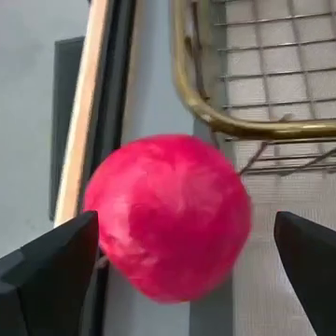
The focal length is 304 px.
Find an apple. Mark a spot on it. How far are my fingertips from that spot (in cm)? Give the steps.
Where the fingertips would meet: pixel (188, 223), depth ≈ 11.0 cm
Apple: pixel (167, 216), depth ≈ 11.5 cm
Forward = object depth - fingertip depth = 11.5 - 11.0 = 0.5 cm
Right of the fingertips ≈ -0.7 cm
Down from the fingertips ≈ -0.2 cm
Total distance = sqrt(forward^2 + right^2 + down^2) = sqrt(0.5^2 + (-0.7)^2 + (-0.2)^2) = 0.9 cm
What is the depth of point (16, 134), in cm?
124.5
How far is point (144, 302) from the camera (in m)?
0.176
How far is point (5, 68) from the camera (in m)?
1.370
